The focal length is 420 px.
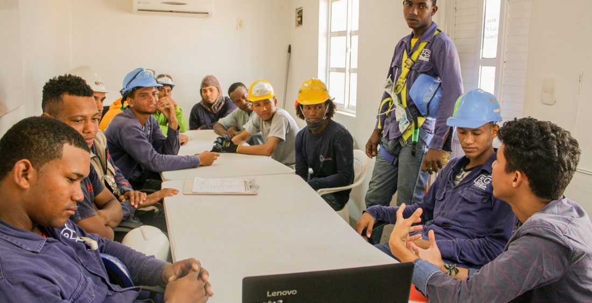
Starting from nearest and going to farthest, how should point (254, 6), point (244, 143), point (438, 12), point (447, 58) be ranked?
1. point (447, 58)
2. point (438, 12)
3. point (244, 143)
4. point (254, 6)

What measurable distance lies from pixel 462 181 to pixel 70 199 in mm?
1480

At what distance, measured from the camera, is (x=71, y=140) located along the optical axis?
110 centimetres

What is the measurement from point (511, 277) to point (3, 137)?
133 centimetres

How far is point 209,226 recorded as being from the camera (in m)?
1.85

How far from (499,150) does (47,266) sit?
4.32 ft

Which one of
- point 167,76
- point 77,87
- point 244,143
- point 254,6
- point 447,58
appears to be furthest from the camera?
point 254,6

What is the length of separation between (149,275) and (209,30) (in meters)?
5.10

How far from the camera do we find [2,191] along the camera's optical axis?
1.01 meters

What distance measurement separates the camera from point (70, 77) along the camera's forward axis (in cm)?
206

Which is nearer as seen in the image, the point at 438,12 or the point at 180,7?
the point at 438,12

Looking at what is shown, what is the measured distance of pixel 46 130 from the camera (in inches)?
41.6

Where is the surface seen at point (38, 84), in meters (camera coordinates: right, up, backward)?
(-1.91, 0.50, -3.14)

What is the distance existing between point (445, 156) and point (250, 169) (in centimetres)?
128

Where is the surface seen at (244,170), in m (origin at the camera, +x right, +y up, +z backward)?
(-0.36, -0.13, -2.91)

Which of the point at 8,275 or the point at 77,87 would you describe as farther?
the point at 77,87

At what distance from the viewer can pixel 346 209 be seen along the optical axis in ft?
10.2

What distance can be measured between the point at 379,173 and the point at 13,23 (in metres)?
2.33

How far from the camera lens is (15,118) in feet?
7.97

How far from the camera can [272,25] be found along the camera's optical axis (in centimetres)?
625

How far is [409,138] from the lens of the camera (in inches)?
102

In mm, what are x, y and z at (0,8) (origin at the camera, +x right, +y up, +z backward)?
(-1408, 680, -2018)

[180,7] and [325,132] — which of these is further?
[180,7]
